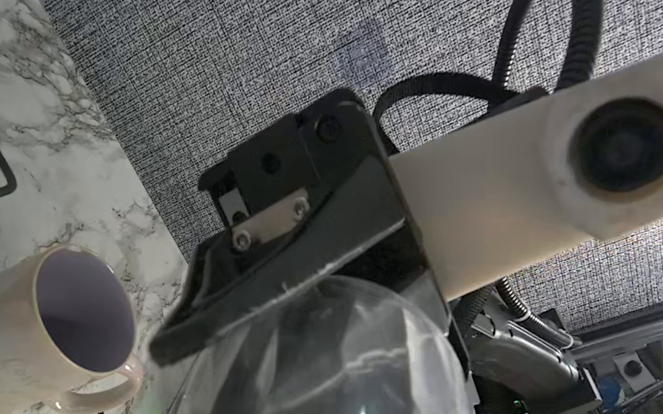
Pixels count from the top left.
> What's the camera depth reading for the spot at pixel column 208, row 71? Use a full sentence.
The depth of the spot at pixel column 208, row 71 is 66.1 centimeters.
> What depth does the camera see the spot at pixel column 489, row 139 at? Use a full sentence.
The spot at pixel column 489, row 139 appears at a camera distance of 13.8 centimeters.
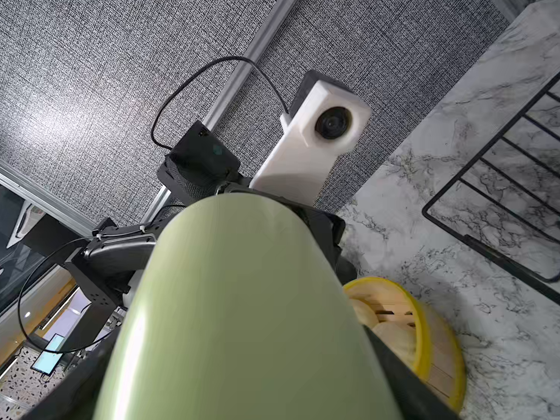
> What's the camera depth reading for the spot at pixel column 456, row 253? Use a full sentence.
The depth of the spot at pixel column 456, row 253 is 39.4 centimeters.
> What depth does the camera see the spot at pixel column 107, row 357 at? Use a full sentence.
The spot at pixel column 107, row 357 appears at a camera distance of 7.2 centimeters.
